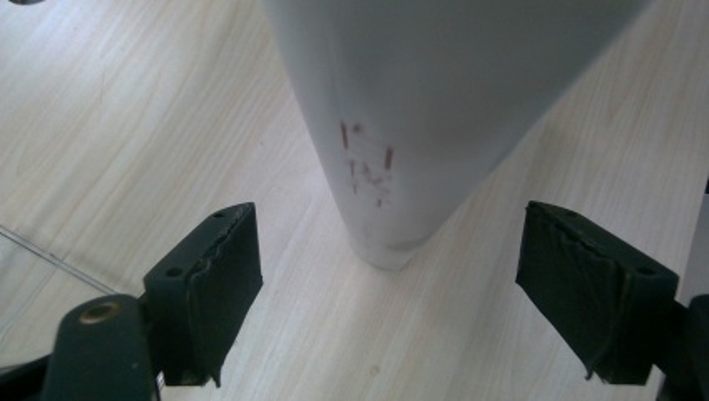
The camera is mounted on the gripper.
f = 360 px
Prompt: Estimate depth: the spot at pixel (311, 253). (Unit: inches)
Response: 9.0 in

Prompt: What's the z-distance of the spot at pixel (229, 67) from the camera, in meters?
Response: 0.264 m

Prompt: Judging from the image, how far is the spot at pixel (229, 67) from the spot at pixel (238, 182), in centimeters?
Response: 8.9 cm

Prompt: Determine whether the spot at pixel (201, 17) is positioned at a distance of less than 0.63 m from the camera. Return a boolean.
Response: True

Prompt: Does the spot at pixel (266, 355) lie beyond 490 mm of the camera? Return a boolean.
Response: False

